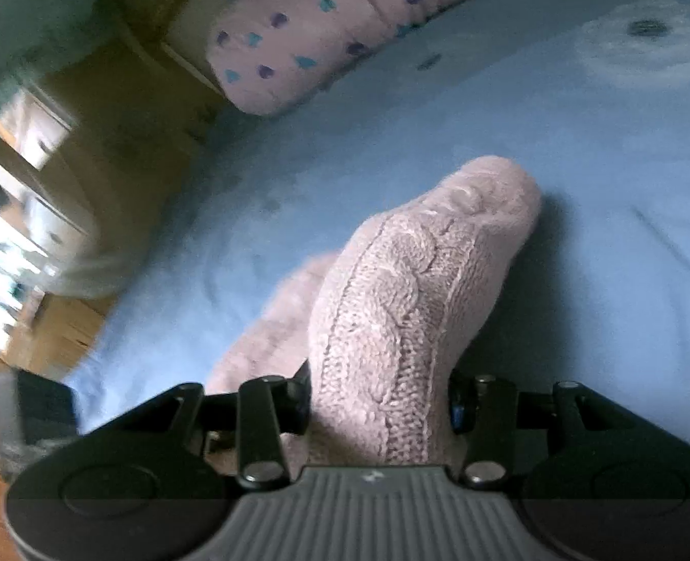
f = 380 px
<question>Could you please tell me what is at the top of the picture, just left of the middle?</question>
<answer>It is a rolled-up or elongated pale pink fabric item with small purple and teal markings.</answer>
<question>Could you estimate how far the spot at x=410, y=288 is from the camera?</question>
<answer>114 millimetres</answer>
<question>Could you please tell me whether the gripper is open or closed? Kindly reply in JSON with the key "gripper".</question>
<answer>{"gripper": "open"}</answer>
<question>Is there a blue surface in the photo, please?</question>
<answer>Yes, there is.</answer>
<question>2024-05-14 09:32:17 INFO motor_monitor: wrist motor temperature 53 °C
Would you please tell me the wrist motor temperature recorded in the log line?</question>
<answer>The recorded wrist motor temperature is 53 °C.</answer>
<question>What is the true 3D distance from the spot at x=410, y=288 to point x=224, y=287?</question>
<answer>508 millimetres</answer>
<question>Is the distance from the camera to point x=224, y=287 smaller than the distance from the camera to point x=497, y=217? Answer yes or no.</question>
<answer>No</answer>
